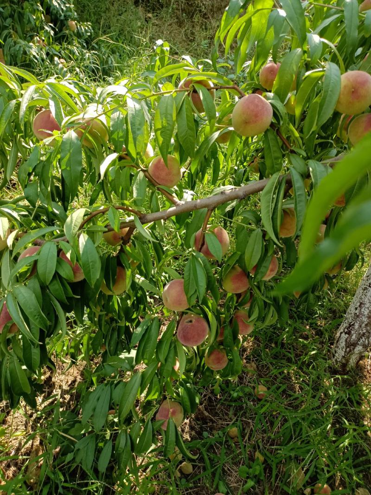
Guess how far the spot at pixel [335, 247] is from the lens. 17.6 in
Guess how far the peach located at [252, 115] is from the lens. 38.8 in
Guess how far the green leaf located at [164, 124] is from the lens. 38.7 in
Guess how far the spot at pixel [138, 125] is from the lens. 38.3 in
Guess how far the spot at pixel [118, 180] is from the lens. 42.3 in
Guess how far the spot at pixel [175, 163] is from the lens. 43.4 in
